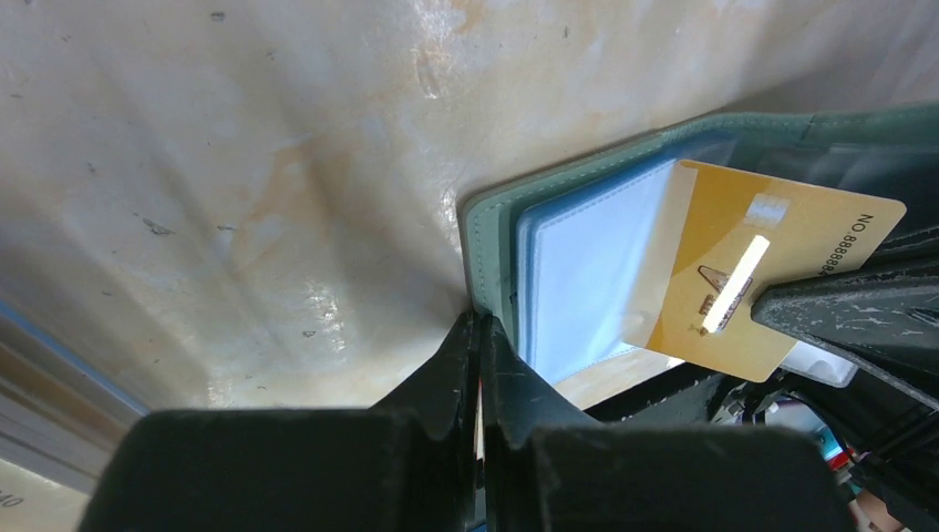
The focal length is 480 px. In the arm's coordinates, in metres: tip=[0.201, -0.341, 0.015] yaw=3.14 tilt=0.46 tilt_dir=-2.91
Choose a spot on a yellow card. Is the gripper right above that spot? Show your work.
Yellow card: pixel (774, 229)
Going straight down, the gripper lands at: (472, 320)
Gap right in the image ≈ 0.081 m
Gap up in the image ≈ 0.030 m
Image right, in the arm's axes = (cos(yaw), sin(yaw)) = (cos(3.14), sin(3.14)) = (-1.000, 0.002)
Image up, in the arm's axes = (-sin(yaw), cos(yaw)) = (-0.002, -1.000)
Move = gap right × image right + gap up × image up = 0.081 × (-1.000, 0.002) + 0.030 × (-0.002, -1.000) = (-0.081, -0.030) m
Goal = tip + move = (0.201, -0.341) + (-0.081, -0.030) = (0.120, -0.371) m
Distance to move = √((-0.081)² + (-0.030)²) = 0.086 m
Lined up (within 0.02 m)? 0.086 ≥ 0.02, so no
